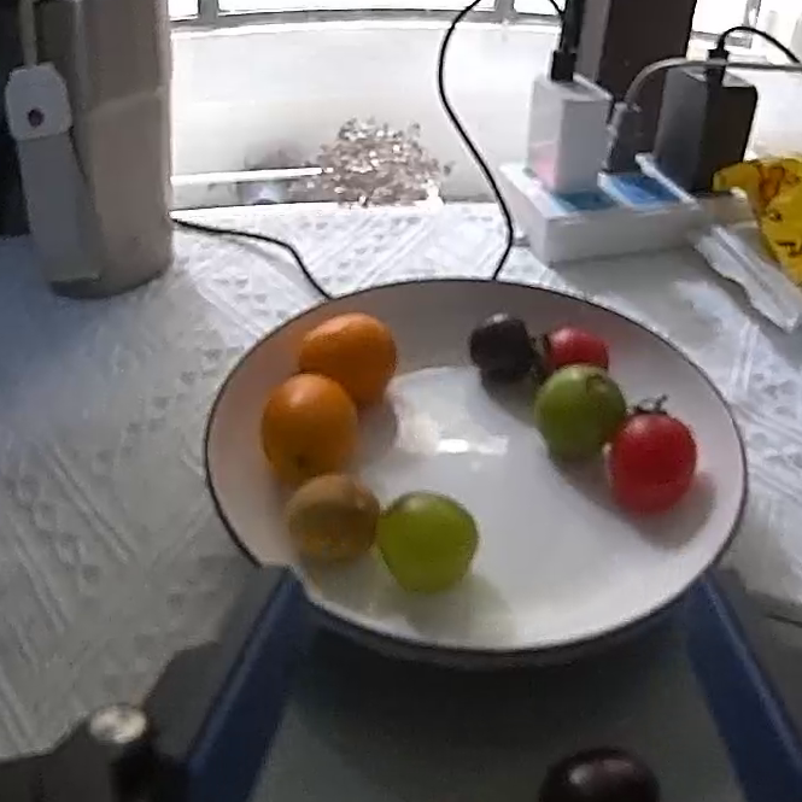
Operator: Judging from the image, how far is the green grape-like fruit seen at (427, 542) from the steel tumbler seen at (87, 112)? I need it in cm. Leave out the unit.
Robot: 22.6
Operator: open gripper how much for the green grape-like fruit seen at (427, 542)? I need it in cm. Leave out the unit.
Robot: 2.9
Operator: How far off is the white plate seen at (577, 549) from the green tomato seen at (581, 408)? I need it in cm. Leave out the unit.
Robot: 4.8
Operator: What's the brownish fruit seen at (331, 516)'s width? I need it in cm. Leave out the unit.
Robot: 2.8
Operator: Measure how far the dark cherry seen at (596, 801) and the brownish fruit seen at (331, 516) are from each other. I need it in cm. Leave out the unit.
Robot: 10.8
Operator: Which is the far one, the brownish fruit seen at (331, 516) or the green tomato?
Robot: green tomato
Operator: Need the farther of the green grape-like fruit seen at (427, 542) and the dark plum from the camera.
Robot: dark plum
